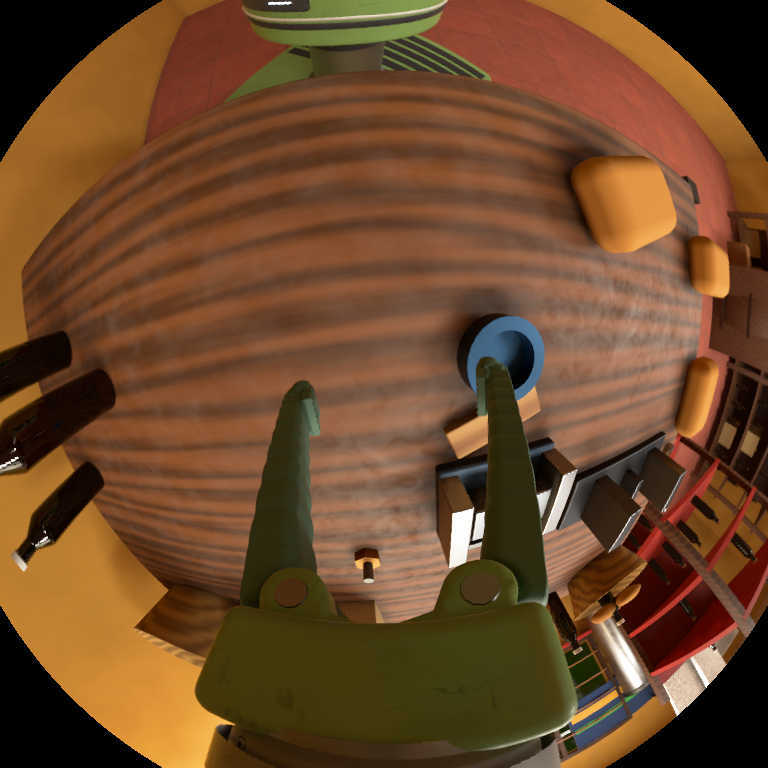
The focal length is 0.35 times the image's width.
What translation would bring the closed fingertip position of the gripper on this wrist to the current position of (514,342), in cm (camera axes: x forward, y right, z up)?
(7.3, 15.4, 5.7)

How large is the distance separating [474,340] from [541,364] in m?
0.102

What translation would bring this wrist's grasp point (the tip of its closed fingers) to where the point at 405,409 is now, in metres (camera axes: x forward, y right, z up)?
(0.099, 0.017, -0.027)

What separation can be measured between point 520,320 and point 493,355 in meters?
0.058

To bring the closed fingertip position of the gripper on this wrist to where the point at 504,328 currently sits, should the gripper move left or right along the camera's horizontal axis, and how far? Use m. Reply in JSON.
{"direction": "right", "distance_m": 0.124}

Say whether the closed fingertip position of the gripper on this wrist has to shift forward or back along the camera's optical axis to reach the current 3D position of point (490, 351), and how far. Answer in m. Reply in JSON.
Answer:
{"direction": "forward", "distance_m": 0.074}

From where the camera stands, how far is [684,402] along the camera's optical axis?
382 millimetres

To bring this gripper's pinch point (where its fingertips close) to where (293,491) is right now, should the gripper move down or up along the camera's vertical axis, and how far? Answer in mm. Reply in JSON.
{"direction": "down", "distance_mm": 38}

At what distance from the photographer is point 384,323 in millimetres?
294

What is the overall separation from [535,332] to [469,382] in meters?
0.102

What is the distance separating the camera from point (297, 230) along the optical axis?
250 mm

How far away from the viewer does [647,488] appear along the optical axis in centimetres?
40.3

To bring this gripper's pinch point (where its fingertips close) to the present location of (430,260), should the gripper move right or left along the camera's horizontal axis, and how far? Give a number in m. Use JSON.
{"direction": "right", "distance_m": 0.042}

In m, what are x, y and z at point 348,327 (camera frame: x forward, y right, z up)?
(0.292, -0.040, 0.063)

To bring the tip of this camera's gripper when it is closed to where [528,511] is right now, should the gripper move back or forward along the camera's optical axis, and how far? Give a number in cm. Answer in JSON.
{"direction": "back", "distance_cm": 16.6}

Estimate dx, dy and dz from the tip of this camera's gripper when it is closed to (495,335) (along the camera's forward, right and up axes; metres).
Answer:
(0.040, 0.113, 0.058)

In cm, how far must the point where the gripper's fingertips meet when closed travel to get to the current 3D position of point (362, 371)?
8.7

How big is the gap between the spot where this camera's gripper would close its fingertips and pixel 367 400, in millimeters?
96

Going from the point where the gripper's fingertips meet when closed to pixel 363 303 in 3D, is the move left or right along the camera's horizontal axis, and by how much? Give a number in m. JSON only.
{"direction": "left", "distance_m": 0.033}

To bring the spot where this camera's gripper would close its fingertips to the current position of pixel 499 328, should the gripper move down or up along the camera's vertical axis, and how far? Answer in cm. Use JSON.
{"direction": "up", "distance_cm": 6.6}
